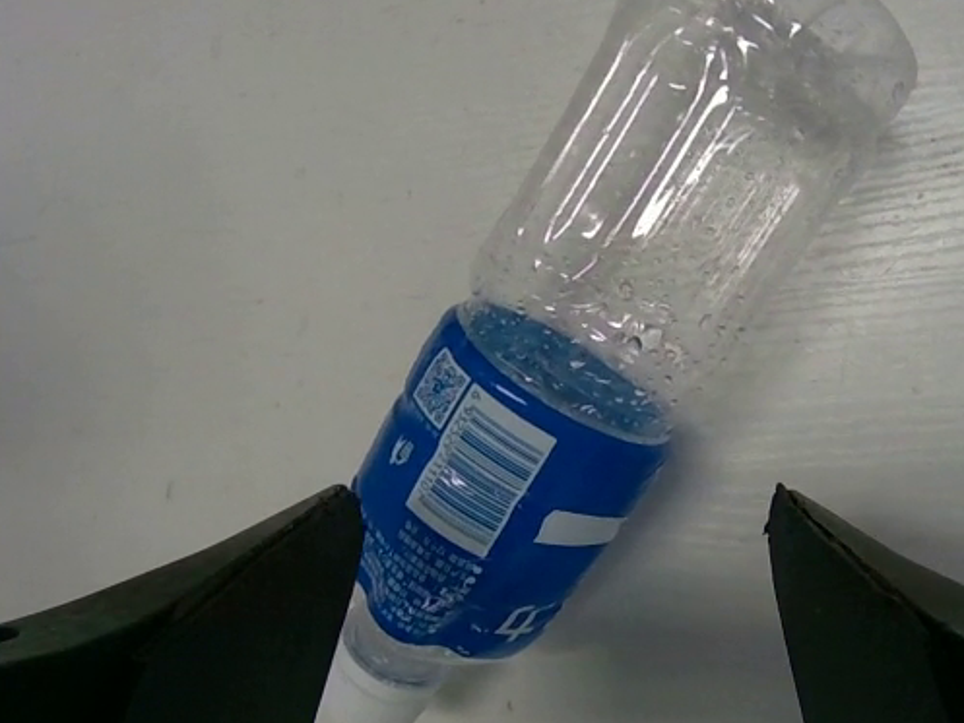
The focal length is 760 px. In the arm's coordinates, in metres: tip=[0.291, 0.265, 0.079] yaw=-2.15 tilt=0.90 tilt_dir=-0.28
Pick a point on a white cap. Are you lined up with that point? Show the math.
White cap: pixel (377, 708)
Going straight down, the gripper lands at: (590, 499)
Error right in the picture ≈ -0.064 m
Error up in the picture ≈ -0.061 m
Picture right, in the arm's axes = (cos(yaw), sin(yaw)) = (cos(-2.15), sin(-2.15)) = (-0.547, -0.837)
Picture up, in the arm's axes = (-sin(yaw), cos(yaw)) = (0.837, -0.547)
Move = error right × picture right + error up × picture up = -0.064 × (-0.547, -0.837) + (-0.061) × (0.837, -0.547) = (-0.016, 0.087) m
New position = tip + move = (0.291, 0.265) + (-0.016, 0.087) = (0.275, 0.352) m
Distance to move = √((-0.016)² + 0.087²) = 0.088 m
Lined up (within 0.02 m)? 0.088 ≥ 0.02, so no
